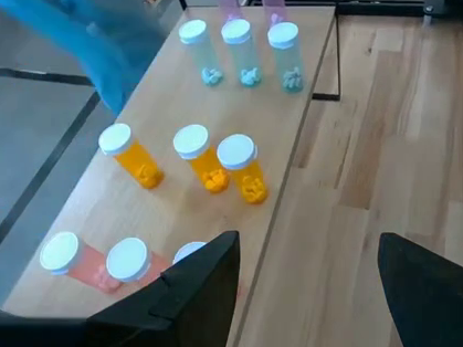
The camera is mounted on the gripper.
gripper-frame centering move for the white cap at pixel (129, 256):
Left by 10.5 centimetres and down by 6.1 centimetres
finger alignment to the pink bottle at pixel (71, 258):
Left by 14.6 centimetres and down by 6.5 centimetres
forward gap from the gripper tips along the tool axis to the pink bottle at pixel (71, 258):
10.1 centimetres
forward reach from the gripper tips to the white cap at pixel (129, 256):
9.6 centimetres
